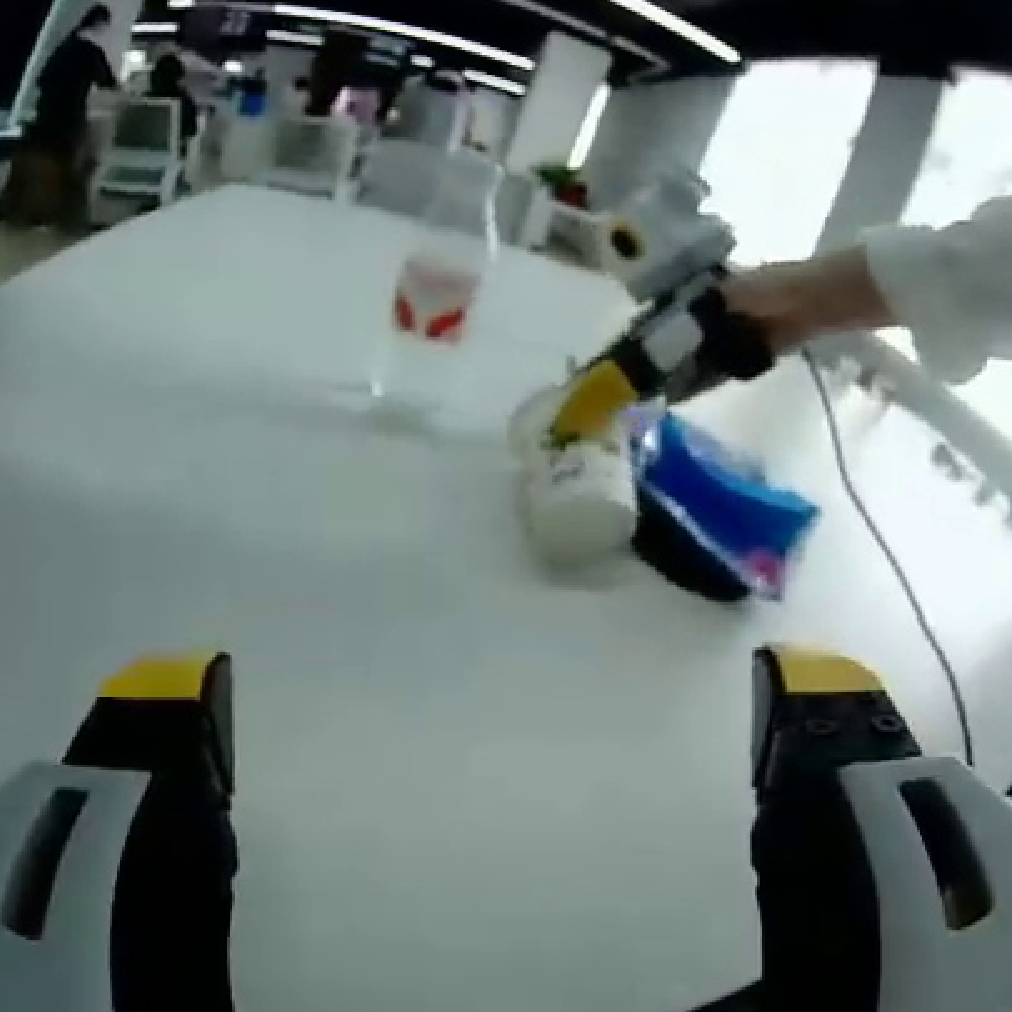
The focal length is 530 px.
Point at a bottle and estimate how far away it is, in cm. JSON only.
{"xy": [451, 256], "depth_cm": 29.8}
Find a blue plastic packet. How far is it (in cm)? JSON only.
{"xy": [750, 523], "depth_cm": 30.3}
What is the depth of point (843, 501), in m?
0.499
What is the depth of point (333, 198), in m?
2.306
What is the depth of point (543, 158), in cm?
504.0
